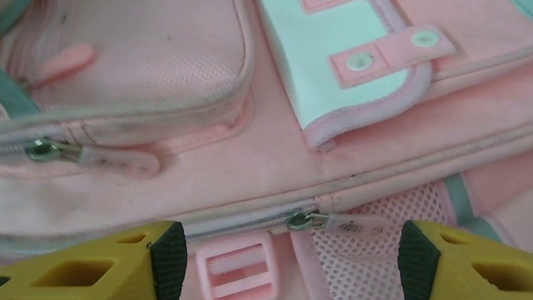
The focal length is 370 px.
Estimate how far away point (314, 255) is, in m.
0.16
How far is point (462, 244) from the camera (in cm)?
7.6
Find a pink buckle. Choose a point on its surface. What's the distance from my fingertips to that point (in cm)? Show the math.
Where the fingertips would meet: at (297, 245), depth ≈ 9.4 cm
Pink buckle: at (239, 276), depth ≈ 15.9 cm
Ahead = object depth - fingertip depth = 15.9 - 9.4 = 6.5 cm
Right of the fingertips ≈ -2.5 cm
Down from the fingertips ≈ 3.9 cm
Total distance = sqrt(ahead^2 + right^2 + down^2) = sqrt(6.5^2 + (-2.5)^2 + 3.9^2) = 8.0 cm
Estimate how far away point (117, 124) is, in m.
0.15
